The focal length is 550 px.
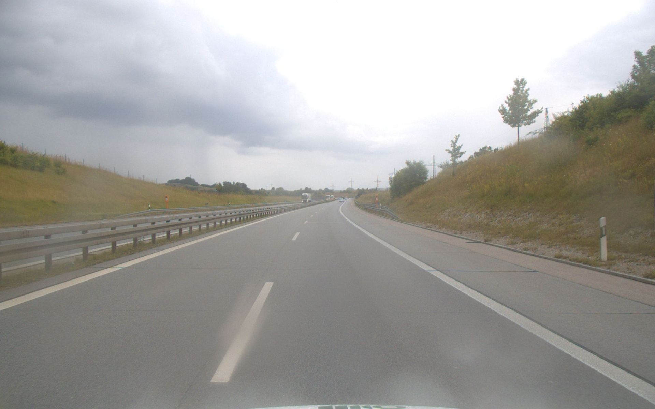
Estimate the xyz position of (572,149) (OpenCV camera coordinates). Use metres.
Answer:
(13.93, -2.86, 32.02)

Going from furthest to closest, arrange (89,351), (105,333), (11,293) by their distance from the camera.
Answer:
1. (11,293)
2. (105,333)
3. (89,351)

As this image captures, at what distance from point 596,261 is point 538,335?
331 inches

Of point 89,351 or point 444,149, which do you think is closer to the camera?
point 89,351

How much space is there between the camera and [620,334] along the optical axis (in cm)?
660

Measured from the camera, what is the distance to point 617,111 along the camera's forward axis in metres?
33.3

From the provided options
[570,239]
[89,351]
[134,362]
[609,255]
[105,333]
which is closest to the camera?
[134,362]

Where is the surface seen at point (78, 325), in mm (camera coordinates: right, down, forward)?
(-3143, 1465, 6815)

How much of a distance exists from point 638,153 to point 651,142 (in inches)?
37.7

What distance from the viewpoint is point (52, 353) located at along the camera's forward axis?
5507 mm

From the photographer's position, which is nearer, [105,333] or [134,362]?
[134,362]

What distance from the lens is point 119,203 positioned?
214 feet

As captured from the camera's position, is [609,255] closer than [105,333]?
No

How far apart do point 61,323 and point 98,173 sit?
257 feet

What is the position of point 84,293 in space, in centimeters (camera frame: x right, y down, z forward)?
(-404, 143, 898)

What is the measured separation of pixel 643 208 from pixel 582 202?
4.41 m

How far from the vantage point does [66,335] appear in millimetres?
6297

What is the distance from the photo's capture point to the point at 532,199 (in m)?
26.9

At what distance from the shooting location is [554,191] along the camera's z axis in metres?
25.5

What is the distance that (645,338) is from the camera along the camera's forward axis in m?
6.41

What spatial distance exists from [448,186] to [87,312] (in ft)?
170

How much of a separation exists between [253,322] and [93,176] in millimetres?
76539

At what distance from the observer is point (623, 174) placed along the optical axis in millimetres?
20501
